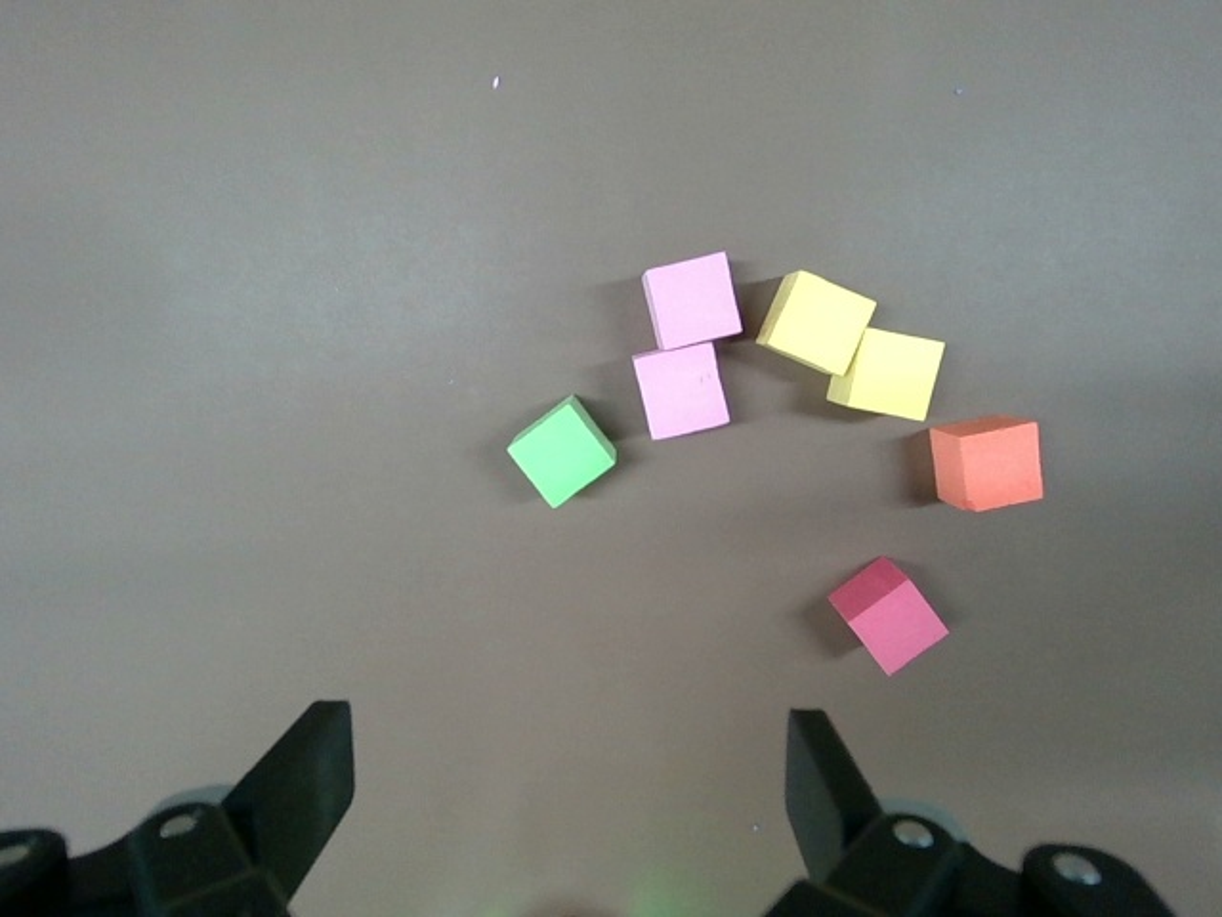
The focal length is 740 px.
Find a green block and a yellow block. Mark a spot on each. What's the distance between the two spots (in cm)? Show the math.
Green block: at (562, 449), depth ≈ 56.9 cm
Yellow block: at (816, 319), depth ≈ 54.9 cm
Gap in the image plane ≈ 21.3 cm
Depth gap = 56.9 - 54.9 = 2.0 cm
Total distance = √(gap in the image plane² + depth gap²) = √(21.3² + 2.0²) = 21.4 cm
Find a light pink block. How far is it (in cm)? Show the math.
Position in the image: (694, 306)
Edges: (649, 311), (731, 292)
Apparent size = √((731 - 649)² + (311 - 292)²) = 84 px
Physical size ≈ 6.2 cm
Depth = focal length × physical size / apparent size = 740 × 6.2 / 84 = 54.6 cm
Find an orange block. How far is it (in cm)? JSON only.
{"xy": [986, 459], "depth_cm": 56.6}
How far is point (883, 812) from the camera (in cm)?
11.5
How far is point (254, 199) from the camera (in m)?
0.591
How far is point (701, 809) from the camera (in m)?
0.689
